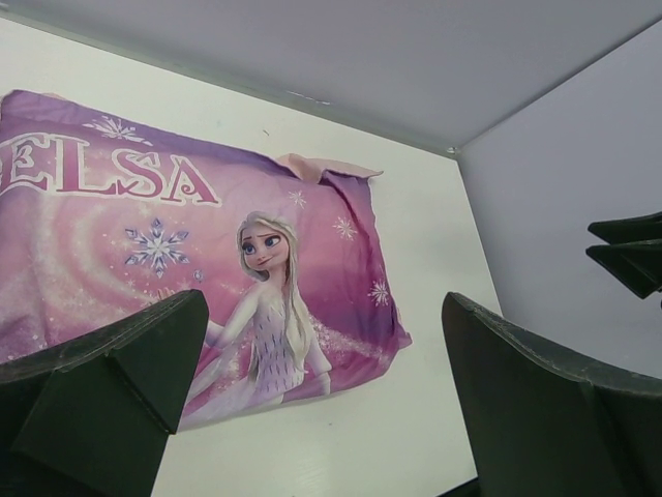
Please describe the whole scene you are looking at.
A pink and purple piece of fabric printed with snowflakes and a long-haired cartoon character lies on a white surface. Plain greyish panels rise behind it and to the right. Dark gripper fingers reach in from the lower part of the view.

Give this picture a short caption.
Character-print fabric on a white tabletop

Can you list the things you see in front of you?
I see a pink and purple printed cloth on a white surface, grey panels around it, and dark gripper fingers at the edges.

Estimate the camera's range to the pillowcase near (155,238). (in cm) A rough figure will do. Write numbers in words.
Forty-two centimetres.

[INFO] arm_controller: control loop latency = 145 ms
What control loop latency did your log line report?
The log line reported a control loop latency of 145 ms.

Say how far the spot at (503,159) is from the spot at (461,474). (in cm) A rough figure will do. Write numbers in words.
Seventy-two centimetres.

